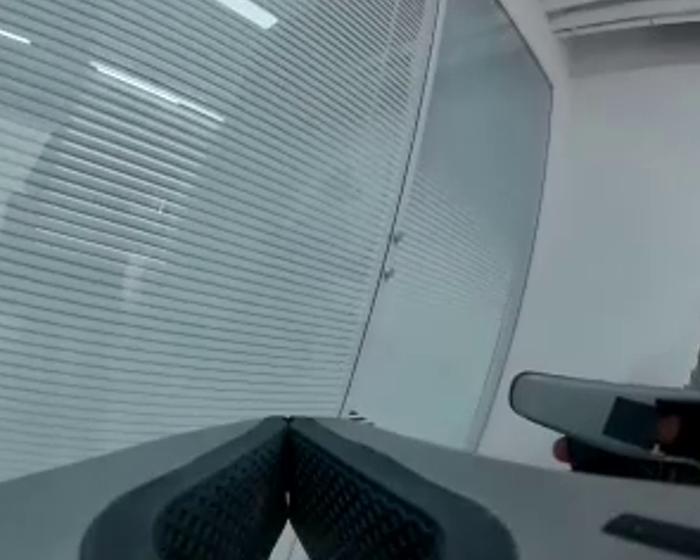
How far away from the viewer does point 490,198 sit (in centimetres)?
151.3

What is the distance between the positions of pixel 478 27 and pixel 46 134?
1.652m

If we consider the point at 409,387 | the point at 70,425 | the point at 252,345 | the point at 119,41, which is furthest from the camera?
the point at 409,387

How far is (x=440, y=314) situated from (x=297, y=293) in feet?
2.163

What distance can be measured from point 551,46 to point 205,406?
273.6cm

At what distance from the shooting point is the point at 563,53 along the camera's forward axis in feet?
6.999

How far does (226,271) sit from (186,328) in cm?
15.5

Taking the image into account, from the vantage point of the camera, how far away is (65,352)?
1.841ft

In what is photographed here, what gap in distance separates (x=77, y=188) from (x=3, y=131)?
173 millimetres

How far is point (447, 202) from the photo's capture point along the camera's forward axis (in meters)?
1.288

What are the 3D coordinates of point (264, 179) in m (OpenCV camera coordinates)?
(-0.194, -0.233, 0.786)

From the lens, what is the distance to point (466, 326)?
1.521 metres

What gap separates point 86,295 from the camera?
0.574 metres

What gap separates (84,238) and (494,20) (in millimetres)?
1901

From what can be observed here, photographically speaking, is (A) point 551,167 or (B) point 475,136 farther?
(A) point 551,167

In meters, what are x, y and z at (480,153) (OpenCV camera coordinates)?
(0.551, -0.512, 1.418)

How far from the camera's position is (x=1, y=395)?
485 mm

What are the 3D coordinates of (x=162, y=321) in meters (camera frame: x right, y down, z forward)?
(-0.390, 0.094, 0.687)

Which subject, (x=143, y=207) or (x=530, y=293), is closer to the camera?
(x=143, y=207)

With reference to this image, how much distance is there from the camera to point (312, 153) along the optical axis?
0.864m

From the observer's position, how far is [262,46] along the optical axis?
71.7 cm

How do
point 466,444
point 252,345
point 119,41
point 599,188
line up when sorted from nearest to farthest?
1. point 119,41
2. point 252,345
3. point 466,444
4. point 599,188
